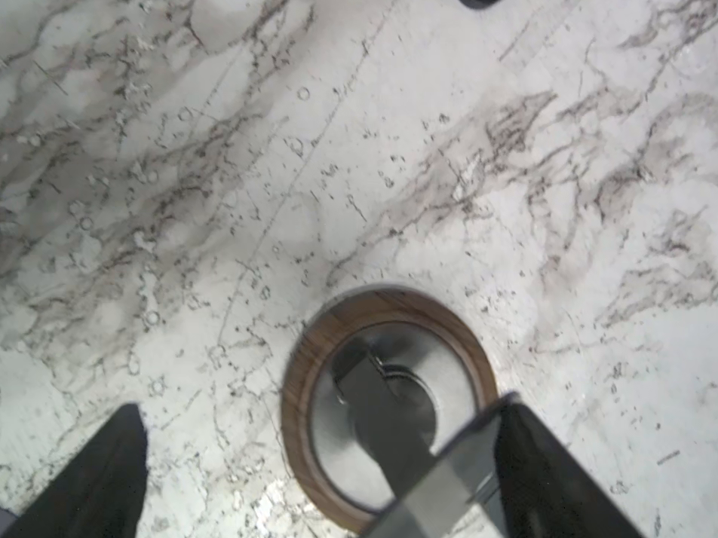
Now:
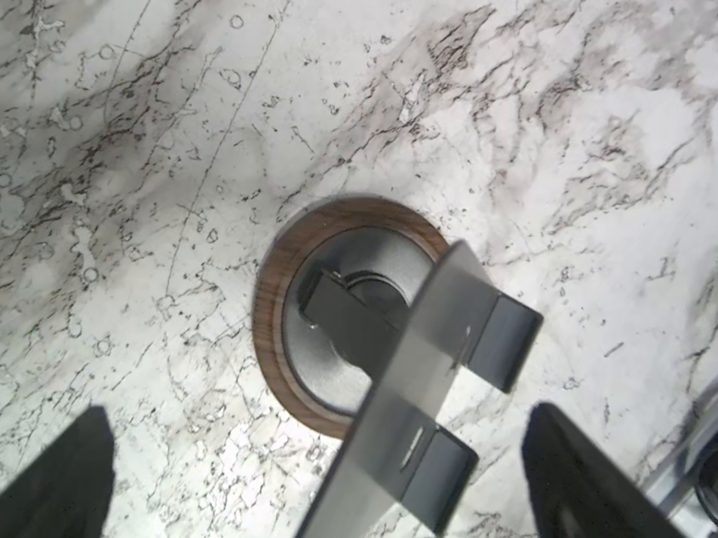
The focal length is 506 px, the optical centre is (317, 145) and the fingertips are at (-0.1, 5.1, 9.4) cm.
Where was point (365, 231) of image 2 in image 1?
[413, 329]
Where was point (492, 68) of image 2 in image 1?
[550, 153]
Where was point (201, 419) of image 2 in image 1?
[240, 470]
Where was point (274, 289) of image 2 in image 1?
[316, 350]
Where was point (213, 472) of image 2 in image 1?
[246, 525]
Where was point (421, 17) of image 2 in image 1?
[480, 99]
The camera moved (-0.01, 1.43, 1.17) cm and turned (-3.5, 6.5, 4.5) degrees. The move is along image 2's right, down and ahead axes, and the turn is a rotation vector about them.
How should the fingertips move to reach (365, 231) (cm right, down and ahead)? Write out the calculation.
Same point in image 1: (413, 329)
Lens distortion: small, but non-square pixels can throw off triangulation
Depth by eye ≈ 21.2 cm
Right of the camera ≈ 2.0 cm
Down from the camera ≈ 3.4 cm
From the fingertips = (right, down, depth) - fingertips = (2.0, 3.4, 21.2) - (-0.1, 5.1, 9.4) = (2.1, -1.7, 11.8) cm
Between the fingers? no
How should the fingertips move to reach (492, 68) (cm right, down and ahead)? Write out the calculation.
Same point in image 1: (550, 153)
Lens distortion: small, but non-square pixels can throw off triangulation
Depth by eye ≈ 23.5 cm
Right of the camera ≈ 8.1 cm
Down from the camera ≈ -3.3 cm
From the fingertips = (right, down, depth) - fingertips = (8.1, -3.3, 23.5) - (-0.1, 5.1, 9.4) = (8.2, -8.4, 14.1) cm
Between the fingers? no
